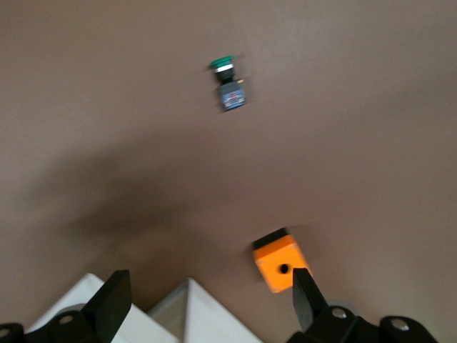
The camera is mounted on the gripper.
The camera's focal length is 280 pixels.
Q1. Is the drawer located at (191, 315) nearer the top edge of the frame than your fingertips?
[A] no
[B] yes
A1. A

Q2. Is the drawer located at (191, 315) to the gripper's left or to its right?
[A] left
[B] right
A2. A

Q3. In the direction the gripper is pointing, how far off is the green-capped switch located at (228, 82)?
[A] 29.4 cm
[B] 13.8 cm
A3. A

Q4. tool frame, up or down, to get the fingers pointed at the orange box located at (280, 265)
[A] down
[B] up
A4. A

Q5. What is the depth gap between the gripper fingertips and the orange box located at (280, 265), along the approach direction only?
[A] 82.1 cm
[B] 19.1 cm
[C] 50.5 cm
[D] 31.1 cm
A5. D

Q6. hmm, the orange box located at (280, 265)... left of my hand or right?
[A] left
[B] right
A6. B

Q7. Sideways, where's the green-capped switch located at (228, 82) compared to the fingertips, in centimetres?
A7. 1.1 cm to the right

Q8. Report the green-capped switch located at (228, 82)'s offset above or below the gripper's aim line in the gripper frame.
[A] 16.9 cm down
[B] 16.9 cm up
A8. B

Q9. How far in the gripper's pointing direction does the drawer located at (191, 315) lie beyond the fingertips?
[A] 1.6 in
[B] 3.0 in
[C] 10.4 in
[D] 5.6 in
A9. C

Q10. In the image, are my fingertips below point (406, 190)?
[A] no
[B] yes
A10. B

